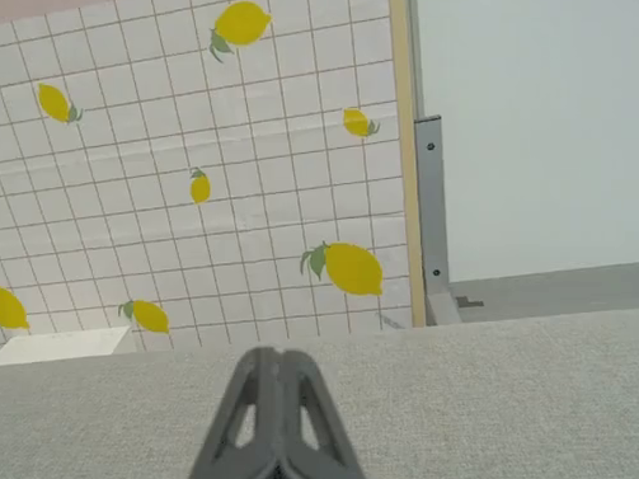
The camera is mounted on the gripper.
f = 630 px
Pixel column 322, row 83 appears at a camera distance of 86.0 centimetres.
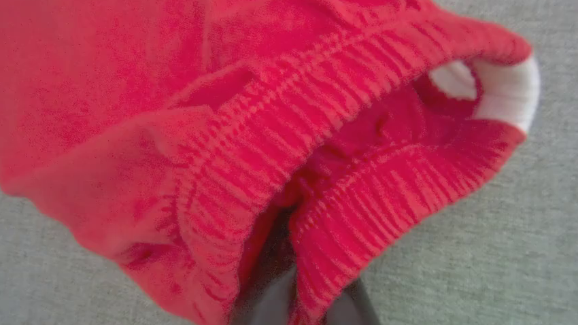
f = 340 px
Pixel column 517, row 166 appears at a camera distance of 9.1 centimetres.
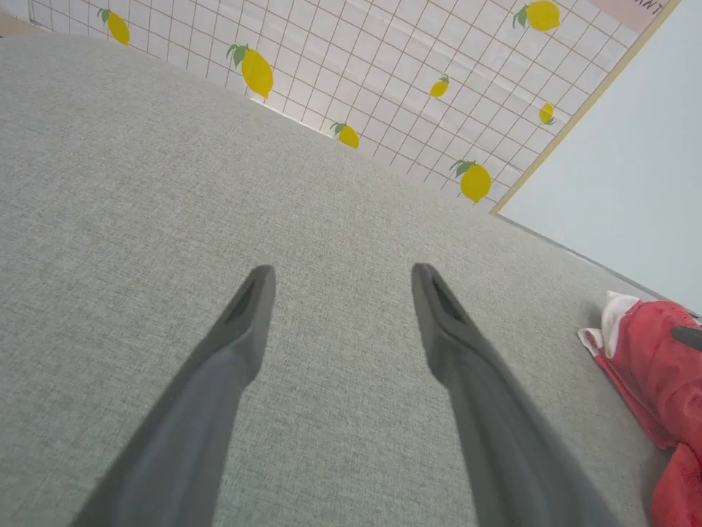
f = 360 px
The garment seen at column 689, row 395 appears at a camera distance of 24.2 centimetres.
